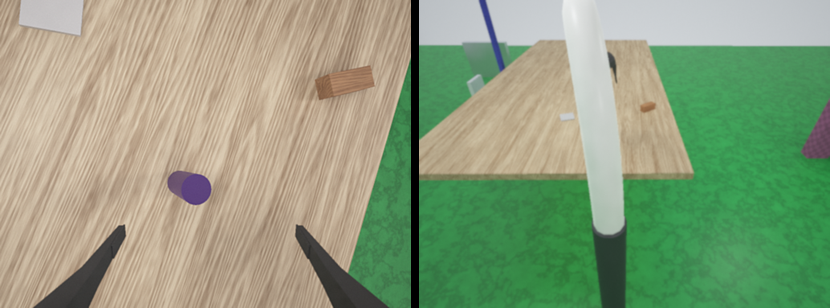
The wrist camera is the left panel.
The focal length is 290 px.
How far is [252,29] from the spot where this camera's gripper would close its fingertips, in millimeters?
312

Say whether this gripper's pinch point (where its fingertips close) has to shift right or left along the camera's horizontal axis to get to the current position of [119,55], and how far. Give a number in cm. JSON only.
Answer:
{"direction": "left", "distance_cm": 10.3}

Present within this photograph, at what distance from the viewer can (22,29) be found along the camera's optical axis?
0.31m

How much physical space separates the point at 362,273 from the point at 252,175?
120.1 cm

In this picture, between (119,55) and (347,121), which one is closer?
(119,55)

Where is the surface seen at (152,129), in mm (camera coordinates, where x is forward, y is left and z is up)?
(349, 63, 29)

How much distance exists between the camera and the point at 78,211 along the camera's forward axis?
0.33m

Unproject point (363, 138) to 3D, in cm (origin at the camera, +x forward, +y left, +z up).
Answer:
(43.7, -23.5, 2.3)

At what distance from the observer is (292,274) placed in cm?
39.9

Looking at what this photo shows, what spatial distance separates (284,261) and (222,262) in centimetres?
9.0

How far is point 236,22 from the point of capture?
382 mm

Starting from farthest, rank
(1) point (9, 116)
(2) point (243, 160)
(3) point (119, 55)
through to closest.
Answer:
(2) point (243, 160) > (3) point (119, 55) > (1) point (9, 116)

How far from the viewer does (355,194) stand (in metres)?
0.43

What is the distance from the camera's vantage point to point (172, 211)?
0.35 m

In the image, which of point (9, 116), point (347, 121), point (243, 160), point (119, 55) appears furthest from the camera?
point (347, 121)

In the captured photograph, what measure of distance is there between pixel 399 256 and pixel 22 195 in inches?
61.34

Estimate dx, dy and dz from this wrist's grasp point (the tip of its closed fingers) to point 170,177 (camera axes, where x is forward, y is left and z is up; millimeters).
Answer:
(177, 43, 15)

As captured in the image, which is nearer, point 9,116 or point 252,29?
point 9,116

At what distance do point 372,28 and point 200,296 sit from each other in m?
0.46

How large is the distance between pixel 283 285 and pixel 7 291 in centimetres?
32.6

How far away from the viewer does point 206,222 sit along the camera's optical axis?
1.200 feet

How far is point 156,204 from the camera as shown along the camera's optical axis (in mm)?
349

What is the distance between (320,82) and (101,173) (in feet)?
1.02

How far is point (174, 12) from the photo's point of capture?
35.9 centimetres

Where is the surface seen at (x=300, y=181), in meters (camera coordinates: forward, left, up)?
(0.405, -0.131, -0.039)
